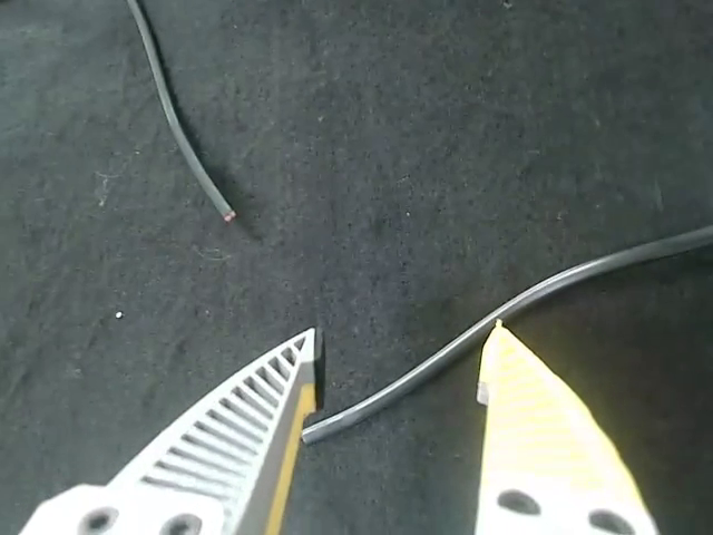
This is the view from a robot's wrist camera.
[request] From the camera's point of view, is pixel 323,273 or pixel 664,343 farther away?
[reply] pixel 323,273
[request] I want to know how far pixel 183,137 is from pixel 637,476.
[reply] about 18.5 centimetres
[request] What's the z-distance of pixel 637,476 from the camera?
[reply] about 13.5 centimetres
